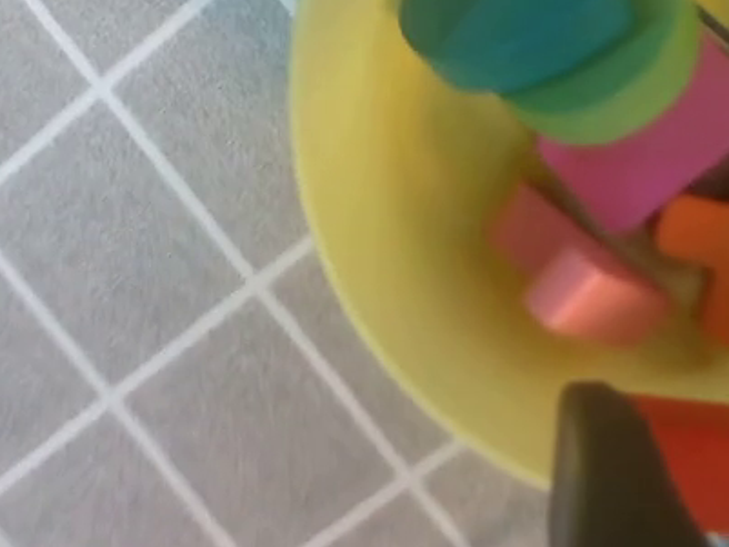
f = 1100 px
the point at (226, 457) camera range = 8.8 in.
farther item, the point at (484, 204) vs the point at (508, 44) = The point at (484, 204).
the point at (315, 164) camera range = 6.5 in.
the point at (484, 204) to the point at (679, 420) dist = 3.4 in.
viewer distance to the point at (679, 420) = 4.8 in.
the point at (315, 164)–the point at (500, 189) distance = 1.9 in.
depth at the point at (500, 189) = 8.0 in.
